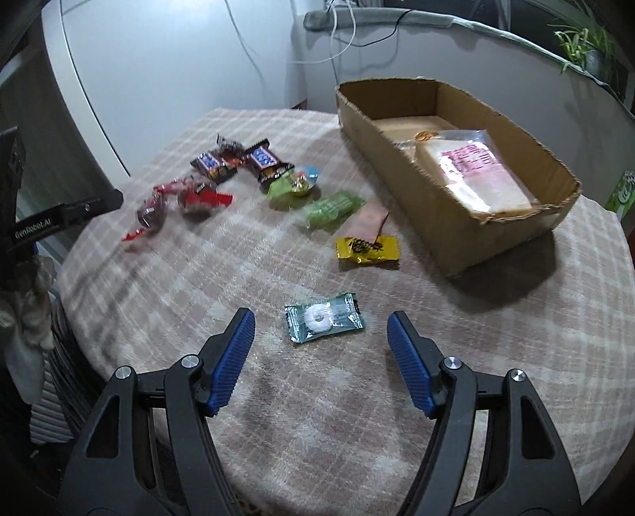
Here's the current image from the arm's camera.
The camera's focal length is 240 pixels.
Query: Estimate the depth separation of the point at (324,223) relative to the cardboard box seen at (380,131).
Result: 35 millimeters.
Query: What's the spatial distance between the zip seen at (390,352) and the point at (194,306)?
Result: Not in frame.
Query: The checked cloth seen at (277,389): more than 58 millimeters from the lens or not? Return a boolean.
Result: True
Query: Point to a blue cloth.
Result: No blue cloth in this image.
